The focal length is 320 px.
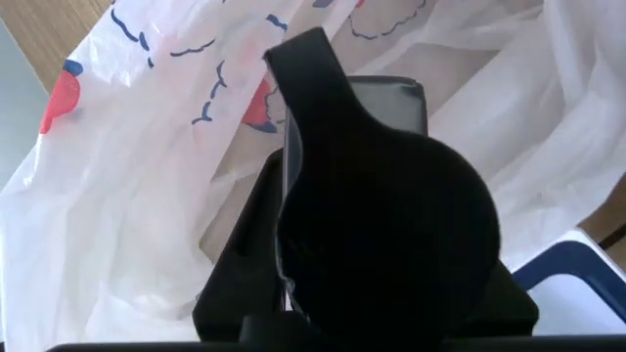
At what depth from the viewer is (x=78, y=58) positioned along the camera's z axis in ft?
0.38

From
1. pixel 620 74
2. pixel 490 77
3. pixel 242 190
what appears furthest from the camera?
pixel 242 190

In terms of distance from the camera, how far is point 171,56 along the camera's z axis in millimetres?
138

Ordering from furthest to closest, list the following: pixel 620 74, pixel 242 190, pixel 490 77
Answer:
pixel 242 190 → pixel 490 77 → pixel 620 74

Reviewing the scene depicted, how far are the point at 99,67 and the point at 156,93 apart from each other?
0.088 ft

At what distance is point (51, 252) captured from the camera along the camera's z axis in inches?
5.68

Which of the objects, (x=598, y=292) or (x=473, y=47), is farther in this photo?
(x=473, y=47)

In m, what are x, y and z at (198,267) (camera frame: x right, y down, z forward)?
(-0.069, 0.057, 0.198)

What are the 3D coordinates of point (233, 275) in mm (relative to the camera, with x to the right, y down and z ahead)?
(-18, 24, 77)

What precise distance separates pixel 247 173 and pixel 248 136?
26mm

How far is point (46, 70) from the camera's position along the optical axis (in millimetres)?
245

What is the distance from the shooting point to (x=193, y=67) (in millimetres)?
155

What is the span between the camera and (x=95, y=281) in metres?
0.16

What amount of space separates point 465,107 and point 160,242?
0.19m

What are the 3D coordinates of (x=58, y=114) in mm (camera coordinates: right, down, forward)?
(-98, -24, 125)

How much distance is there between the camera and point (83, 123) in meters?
0.13

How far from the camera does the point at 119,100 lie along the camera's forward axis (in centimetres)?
13.6

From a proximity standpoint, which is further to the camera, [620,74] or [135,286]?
[135,286]

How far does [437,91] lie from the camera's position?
19.5cm

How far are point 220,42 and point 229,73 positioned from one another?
0.092ft

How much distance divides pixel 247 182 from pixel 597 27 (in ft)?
0.65

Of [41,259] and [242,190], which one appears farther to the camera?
[242,190]

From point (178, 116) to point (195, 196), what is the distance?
6.1 cm
